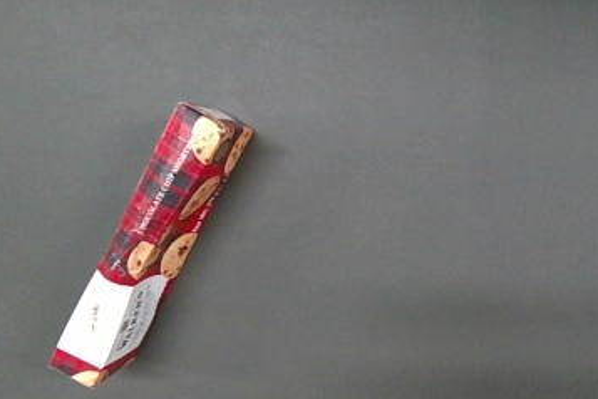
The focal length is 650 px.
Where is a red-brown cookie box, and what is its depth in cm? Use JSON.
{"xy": [203, 143], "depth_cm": 44.9}
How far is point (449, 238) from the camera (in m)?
0.55
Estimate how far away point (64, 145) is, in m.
0.52
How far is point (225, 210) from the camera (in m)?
0.54
